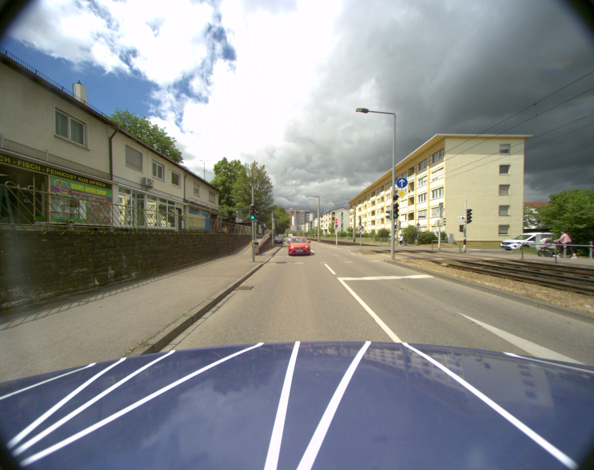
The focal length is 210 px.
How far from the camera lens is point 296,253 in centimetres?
1549

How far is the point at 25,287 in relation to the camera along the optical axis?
4.10 metres

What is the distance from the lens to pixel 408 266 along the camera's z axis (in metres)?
10.2

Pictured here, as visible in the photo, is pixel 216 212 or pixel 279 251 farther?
pixel 216 212

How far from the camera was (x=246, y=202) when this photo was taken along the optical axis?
2809cm

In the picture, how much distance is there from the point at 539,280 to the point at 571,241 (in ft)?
25.5

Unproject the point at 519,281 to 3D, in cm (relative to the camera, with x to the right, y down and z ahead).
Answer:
(733, 144, 692)

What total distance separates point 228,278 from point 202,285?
1.08 meters

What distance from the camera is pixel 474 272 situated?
8680 mm

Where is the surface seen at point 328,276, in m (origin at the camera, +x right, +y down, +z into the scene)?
(1.23, 1.60, 8.49)

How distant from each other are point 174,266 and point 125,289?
3.19 m

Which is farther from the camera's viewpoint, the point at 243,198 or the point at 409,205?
the point at 409,205

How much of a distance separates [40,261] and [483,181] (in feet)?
125

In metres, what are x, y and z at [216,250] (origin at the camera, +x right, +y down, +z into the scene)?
(-5.49, 0.85, 14.11)

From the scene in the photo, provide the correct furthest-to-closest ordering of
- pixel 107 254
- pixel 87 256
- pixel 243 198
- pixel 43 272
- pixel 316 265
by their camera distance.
pixel 243 198
pixel 316 265
pixel 107 254
pixel 87 256
pixel 43 272

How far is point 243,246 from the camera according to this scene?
21327 mm

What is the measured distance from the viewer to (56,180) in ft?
30.3

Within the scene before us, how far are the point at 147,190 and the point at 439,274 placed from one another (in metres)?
19.0

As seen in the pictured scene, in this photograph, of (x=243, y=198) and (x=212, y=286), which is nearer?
(x=212, y=286)

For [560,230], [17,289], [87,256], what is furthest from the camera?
[560,230]

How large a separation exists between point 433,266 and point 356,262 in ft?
12.8

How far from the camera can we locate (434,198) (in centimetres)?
3056

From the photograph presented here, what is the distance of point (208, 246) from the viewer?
508 inches
